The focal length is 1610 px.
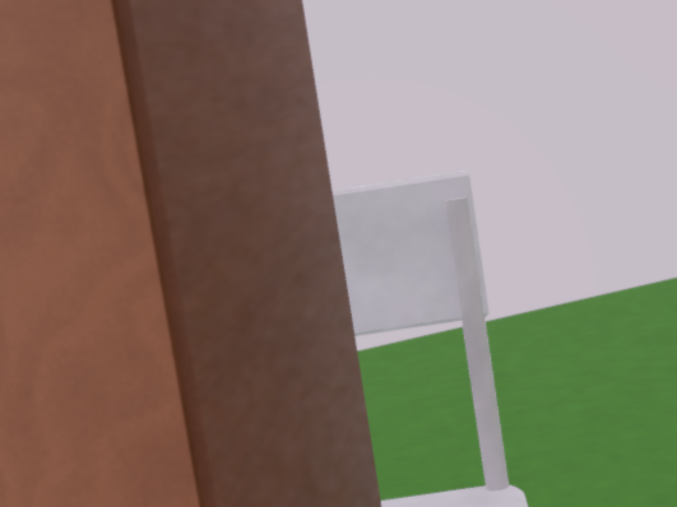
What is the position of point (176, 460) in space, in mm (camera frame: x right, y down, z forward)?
(-41, 52, 405)

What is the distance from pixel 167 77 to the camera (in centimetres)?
42.3

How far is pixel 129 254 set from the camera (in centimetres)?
39.9

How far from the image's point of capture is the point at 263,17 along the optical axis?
59.1cm

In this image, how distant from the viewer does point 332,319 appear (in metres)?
0.66

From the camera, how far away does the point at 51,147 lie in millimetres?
397

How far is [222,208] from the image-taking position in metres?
0.47

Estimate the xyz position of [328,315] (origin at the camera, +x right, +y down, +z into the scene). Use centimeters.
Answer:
(-0.4, 2.5, 64.8)

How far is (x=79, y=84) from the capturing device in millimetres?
394

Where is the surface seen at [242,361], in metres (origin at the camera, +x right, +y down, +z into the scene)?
(-0.028, 0.031, 0.467)

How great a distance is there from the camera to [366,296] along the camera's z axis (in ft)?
6.35

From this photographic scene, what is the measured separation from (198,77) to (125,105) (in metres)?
0.07

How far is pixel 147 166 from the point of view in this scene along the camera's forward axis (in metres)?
0.40
